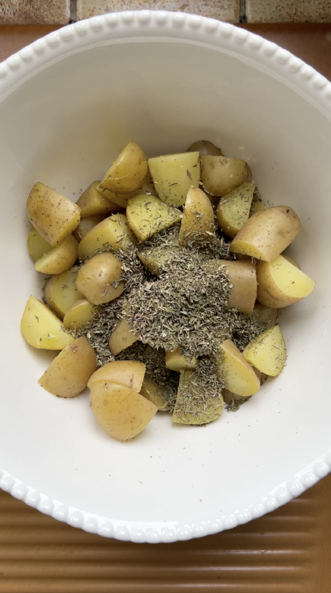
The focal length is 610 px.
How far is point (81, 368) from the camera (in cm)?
38.5
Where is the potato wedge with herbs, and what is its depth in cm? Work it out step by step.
Pixel: (267, 233)
Endpoints: (234, 253), (297, 216)
Size in the image = sqrt((297 - 234)**2 + (253 - 216)**2) = 73 px
Real size ~ 4.5 cm
Distance = focal length * real size / size in the image = 610 * 4.5 / 73 = 37.6 cm
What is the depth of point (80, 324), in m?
0.395
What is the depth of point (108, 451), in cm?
38.2
